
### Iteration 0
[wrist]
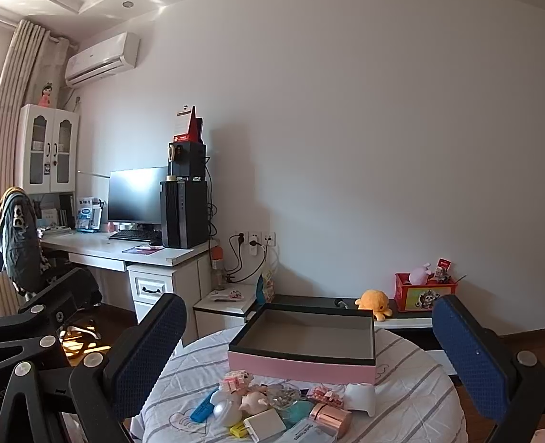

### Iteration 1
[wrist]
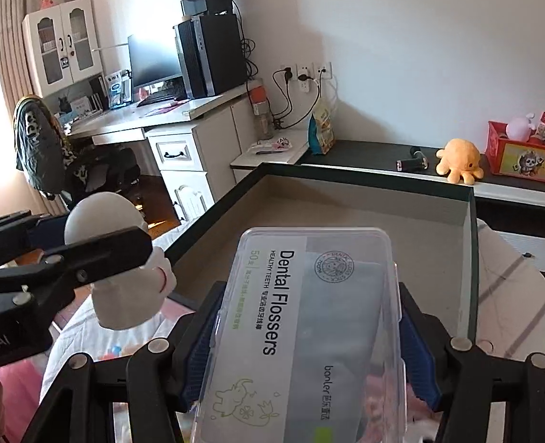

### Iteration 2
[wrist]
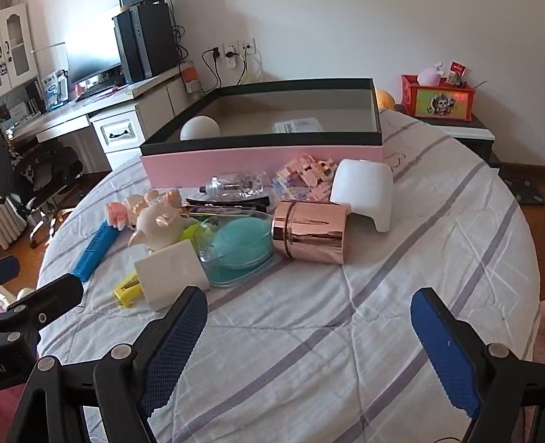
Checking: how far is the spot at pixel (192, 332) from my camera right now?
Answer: 0.10 m
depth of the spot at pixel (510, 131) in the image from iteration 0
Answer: 1.36 m
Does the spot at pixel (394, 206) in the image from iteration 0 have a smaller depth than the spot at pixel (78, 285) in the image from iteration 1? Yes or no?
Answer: no
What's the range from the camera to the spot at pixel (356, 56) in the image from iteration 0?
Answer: 1.57 m
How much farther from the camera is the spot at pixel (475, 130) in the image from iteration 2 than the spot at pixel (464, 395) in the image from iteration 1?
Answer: 0.97 m
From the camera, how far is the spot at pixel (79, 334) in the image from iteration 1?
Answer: 0.27 m
